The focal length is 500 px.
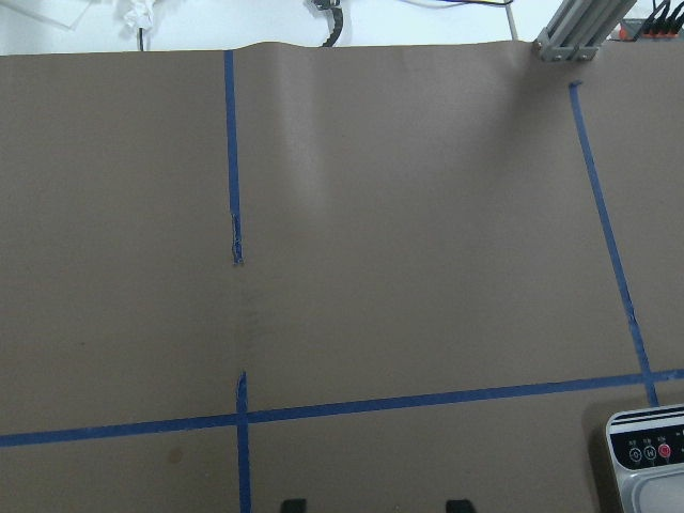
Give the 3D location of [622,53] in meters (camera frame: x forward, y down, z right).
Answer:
(0.611, -0.254, 0.345)

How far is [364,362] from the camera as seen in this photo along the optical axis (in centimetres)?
48.0

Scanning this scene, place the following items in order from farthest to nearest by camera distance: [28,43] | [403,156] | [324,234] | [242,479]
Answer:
[28,43] > [403,156] > [324,234] > [242,479]

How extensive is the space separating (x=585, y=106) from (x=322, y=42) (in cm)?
35.7

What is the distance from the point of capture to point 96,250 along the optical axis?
1.604 feet

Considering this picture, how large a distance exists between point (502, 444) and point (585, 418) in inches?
3.45

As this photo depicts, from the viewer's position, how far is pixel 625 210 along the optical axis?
21.66 inches

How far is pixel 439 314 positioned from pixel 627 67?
1.306 ft

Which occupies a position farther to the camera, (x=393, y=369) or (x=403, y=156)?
(x=403, y=156)

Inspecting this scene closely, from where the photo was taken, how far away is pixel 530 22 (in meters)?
0.732

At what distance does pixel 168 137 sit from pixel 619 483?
1.816 feet

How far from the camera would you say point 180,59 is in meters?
0.558

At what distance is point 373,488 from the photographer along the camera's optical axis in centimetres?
44.8

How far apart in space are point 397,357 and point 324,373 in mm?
72

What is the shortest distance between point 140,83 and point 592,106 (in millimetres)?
518

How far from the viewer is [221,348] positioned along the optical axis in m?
0.472

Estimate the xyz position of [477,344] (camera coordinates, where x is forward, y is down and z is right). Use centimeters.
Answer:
(49.4, 8.5, 13.4)

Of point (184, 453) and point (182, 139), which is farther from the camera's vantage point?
point (182, 139)

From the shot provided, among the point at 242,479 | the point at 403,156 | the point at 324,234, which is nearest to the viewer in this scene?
the point at 242,479

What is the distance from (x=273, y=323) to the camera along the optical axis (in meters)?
0.483

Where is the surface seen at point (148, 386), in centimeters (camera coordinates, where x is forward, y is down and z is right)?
(45.7, 11.7, -17.9)

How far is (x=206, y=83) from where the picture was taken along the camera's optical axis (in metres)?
0.552

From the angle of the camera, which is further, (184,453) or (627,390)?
(627,390)
